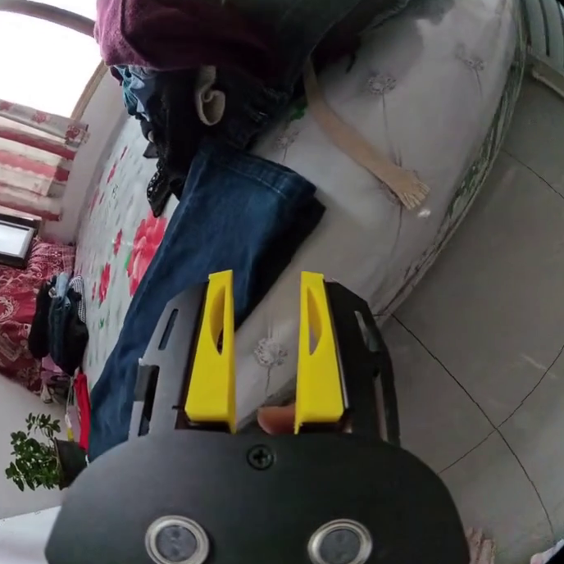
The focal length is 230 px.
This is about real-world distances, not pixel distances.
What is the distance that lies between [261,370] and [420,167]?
0.25 meters

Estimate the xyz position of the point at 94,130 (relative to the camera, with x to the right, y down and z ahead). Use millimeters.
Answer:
(-1399, -1181, 1170)

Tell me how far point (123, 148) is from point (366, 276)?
4.572 ft

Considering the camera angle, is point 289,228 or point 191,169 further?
point 191,169

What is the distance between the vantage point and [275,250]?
0.24 metres

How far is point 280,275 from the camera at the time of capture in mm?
233

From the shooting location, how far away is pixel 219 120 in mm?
289

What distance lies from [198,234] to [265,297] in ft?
0.46

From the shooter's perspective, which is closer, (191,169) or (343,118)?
(343,118)

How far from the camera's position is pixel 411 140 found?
0.586ft

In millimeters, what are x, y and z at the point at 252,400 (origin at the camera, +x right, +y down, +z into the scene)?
(-30, 132, 238)

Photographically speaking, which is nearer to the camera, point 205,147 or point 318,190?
point 318,190

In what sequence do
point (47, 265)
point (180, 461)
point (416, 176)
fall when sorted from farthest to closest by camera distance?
point (47, 265) > point (416, 176) > point (180, 461)

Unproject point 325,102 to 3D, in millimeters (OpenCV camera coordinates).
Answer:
(59, -215, 229)

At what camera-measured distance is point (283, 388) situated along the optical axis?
8.82 inches

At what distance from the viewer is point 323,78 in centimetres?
23.5

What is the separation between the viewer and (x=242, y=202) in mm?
263

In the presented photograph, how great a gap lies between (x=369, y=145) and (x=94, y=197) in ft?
6.10

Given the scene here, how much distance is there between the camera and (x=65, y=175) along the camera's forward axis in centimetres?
118.6

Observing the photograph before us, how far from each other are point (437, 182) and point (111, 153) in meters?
1.91

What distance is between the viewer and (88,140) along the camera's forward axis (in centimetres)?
118.1

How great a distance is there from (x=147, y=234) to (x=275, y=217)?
1.215 feet

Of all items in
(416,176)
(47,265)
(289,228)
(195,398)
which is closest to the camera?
(195,398)
